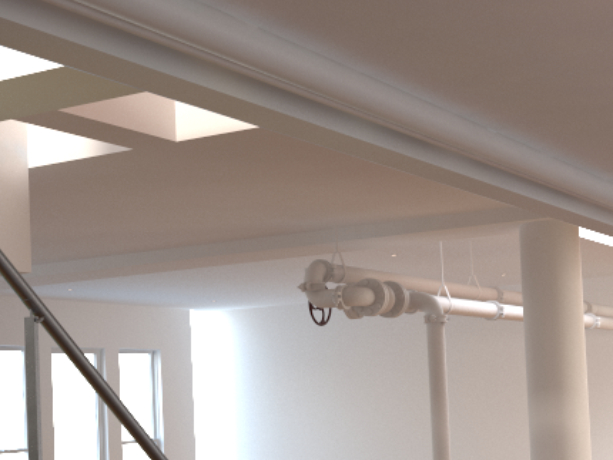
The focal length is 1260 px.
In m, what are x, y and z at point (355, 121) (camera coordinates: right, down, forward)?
(0.11, -0.24, 2.88)

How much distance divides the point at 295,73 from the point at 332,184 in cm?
369

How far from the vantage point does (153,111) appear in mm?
4793

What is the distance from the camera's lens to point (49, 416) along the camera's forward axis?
12195 mm

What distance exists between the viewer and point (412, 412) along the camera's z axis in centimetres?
1348

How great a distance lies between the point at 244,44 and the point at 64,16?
0.32 meters

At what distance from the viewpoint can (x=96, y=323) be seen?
42.6ft

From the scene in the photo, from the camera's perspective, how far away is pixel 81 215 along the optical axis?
21.7 ft

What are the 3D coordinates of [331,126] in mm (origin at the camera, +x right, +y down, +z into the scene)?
(53, -223, 2776)

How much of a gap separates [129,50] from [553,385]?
515 centimetres

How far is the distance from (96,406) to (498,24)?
36.5 feet

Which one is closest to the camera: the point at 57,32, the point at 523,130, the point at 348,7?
the point at 57,32

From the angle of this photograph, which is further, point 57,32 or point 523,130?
point 523,130

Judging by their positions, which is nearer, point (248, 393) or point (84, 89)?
point (84, 89)

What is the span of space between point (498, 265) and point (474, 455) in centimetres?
287

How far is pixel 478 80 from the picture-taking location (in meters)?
2.73

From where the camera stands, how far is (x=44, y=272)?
28.4 ft

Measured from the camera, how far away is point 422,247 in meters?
9.46

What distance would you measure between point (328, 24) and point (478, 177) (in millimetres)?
1318

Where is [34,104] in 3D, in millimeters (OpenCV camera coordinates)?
(-787, -361, 3676)

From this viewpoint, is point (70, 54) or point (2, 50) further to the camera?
point (2, 50)

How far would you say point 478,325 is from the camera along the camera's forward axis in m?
13.2

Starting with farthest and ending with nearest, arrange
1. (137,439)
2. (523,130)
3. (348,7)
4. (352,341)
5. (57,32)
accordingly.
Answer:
(352,341)
(523,130)
(137,439)
(348,7)
(57,32)
